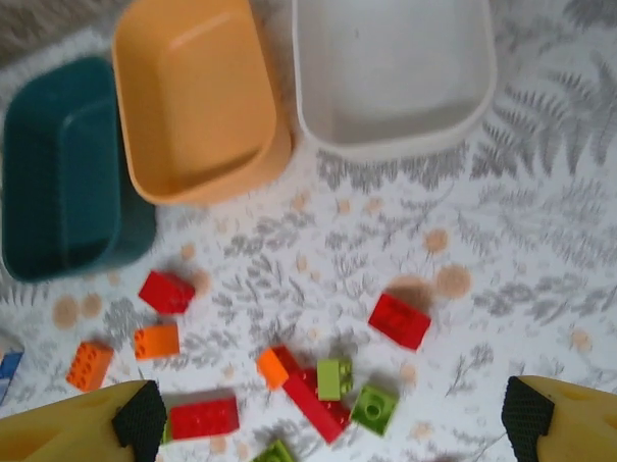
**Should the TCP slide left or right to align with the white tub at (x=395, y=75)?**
right

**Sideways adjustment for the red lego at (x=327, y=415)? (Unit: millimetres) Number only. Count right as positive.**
-1

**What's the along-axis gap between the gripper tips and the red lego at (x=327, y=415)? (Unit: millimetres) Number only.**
169

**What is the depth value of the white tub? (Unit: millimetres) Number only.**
389

